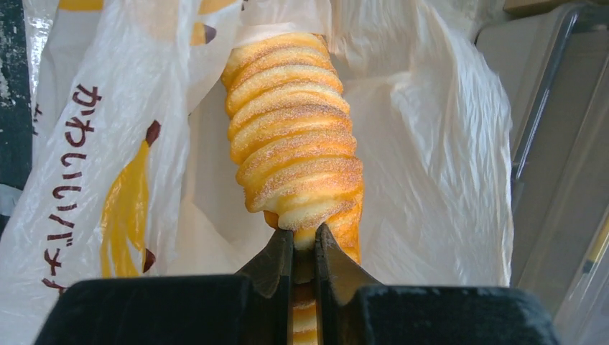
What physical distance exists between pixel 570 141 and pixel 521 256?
13.8 cm

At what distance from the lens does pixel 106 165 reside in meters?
0.133

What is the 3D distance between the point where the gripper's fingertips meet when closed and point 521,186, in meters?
0.312

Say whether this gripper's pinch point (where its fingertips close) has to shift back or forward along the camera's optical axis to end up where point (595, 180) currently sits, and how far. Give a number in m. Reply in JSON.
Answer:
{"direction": "forward", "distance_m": 0.144}

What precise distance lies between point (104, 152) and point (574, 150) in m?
0.393

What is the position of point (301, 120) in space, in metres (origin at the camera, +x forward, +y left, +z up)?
(0.130, 0.004, 0.024)

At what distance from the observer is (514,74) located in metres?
0.342

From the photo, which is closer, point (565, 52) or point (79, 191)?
point (79, 191)

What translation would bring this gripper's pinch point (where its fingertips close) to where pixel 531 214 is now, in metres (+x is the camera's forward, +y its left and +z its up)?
(0.198, -0.250, -0.016)

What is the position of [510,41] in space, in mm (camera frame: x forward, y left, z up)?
(349, -227, 153)

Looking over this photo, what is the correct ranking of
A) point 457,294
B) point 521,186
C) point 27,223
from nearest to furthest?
1. point 457,294
2. point 27,223
3. point 521,186

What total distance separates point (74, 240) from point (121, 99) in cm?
6.3

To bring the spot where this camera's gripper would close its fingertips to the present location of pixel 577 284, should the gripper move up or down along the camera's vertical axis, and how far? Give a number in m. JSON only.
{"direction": "down", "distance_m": 0.081}

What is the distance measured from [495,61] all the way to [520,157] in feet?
0.395

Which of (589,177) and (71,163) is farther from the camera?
(589,177)

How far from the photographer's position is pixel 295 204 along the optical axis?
123 millimetres

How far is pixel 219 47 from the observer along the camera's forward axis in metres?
0.142

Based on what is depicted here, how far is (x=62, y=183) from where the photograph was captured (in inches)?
5.02

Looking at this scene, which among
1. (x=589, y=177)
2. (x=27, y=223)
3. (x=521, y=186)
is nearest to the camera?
(x=27, y=223)

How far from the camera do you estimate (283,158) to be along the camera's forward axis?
0.416ft

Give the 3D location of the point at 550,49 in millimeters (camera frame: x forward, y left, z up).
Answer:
(307, -239, 126)

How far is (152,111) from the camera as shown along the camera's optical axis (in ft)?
0.457

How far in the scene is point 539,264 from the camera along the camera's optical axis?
339 millimetres

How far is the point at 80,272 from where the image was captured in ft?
0.438

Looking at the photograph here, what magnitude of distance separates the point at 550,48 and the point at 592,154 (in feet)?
0.366

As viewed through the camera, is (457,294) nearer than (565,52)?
Yes
